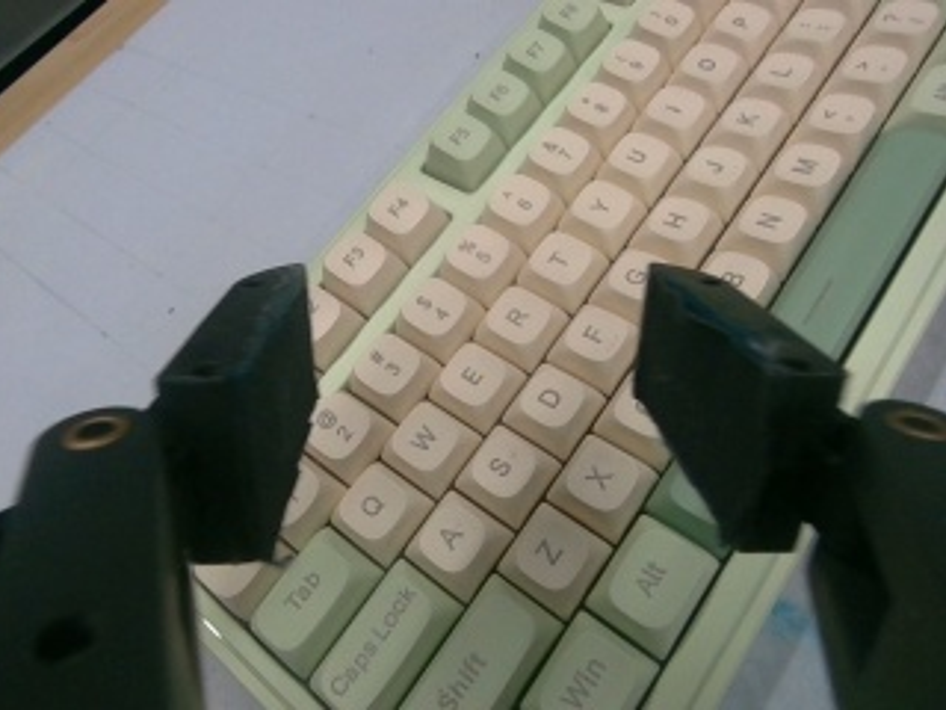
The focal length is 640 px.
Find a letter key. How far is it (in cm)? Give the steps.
Pixel: (557, 297)
Edge pixels: (532, 252), (591, 286)
Size in the image = √((591 − 532)² + (286 − 252)²) = 68 px
Actual size ≈ 1.7 cm
Distance = focal length × actual size / size in the image = 640 × 1.7 / 68 = 16.0 cm
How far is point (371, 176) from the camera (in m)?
0.24
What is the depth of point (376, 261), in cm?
17.0
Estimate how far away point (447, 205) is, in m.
0.18
